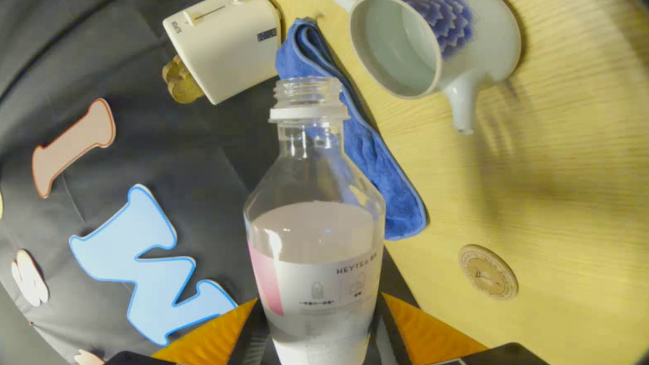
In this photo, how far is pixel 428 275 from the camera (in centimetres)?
45.5

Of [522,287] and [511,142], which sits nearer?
[511,142]

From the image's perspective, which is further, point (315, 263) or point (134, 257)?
point (134, 257)

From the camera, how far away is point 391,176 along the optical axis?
1.164 ft

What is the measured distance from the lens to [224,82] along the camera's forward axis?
41.0cm

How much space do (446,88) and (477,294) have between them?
0.369 m

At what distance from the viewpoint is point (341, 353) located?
0.363ft

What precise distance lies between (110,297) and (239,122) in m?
0.588

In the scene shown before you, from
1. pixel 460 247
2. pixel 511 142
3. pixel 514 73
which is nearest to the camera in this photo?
pixel 514 73

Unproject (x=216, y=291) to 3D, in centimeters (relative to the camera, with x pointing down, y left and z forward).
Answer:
(27.4, 23.8, 50.8)

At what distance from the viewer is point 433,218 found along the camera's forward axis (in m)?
0.332

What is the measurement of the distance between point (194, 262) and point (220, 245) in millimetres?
77

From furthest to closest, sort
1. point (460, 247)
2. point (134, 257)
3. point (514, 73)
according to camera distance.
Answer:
point (134, 257) → point (460, 247) → point (514, 73)

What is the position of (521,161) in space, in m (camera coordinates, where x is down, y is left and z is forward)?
(-0.019, -0.151, 0.162)

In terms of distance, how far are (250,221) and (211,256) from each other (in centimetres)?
49.5

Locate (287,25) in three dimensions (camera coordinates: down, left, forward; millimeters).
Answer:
(-276, 55, 341)

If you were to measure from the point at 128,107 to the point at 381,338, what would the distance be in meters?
0.540

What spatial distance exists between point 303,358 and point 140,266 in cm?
55.3

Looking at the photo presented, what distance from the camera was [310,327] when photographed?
101 mm

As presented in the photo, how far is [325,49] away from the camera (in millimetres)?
297

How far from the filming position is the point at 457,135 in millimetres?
213

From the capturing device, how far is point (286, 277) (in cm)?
9.5

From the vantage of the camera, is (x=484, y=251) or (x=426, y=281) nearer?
(x=484, y=251)
